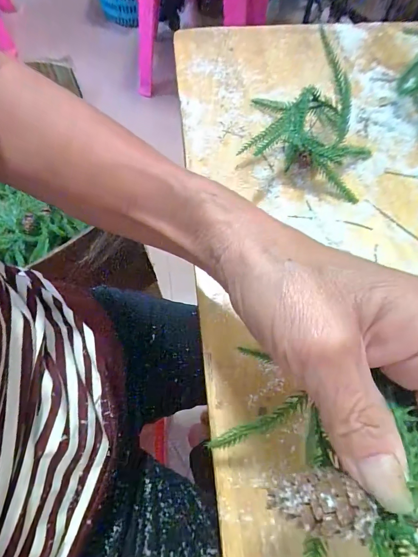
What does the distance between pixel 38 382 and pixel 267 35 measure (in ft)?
1.489

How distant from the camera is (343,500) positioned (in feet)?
0.362

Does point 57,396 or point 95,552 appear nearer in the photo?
point 57,396

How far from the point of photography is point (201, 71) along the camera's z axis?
0.372 m

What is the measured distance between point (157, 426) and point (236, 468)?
1.558 feet

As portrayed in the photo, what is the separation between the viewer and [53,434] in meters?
0.241

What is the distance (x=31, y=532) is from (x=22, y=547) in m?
0.010

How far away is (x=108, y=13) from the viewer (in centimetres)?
176.2

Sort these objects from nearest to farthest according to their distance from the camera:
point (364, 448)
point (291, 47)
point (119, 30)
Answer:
point (364, 448)
point (291, 47)
point (119, 30)

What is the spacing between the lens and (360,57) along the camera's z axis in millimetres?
386

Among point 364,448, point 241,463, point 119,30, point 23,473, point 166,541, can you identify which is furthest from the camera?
point 119,30

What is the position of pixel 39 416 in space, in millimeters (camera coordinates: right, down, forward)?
(-126, 103, 239)

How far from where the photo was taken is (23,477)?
226 millimetres

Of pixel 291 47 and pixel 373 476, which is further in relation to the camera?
pixel 291 47

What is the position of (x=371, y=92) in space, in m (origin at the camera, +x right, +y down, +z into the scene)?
(0.177, -0.202, 0.349)

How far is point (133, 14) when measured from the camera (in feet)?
5.211

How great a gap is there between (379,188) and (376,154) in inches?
1.54

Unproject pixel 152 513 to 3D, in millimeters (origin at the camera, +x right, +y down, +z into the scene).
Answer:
(-62, 257, 351)

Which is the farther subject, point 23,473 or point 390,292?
point 23,473

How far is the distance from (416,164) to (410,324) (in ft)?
0.911

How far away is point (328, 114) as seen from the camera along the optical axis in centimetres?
30.8

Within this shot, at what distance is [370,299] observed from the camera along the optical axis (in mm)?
109

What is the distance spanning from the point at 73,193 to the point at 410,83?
343mm
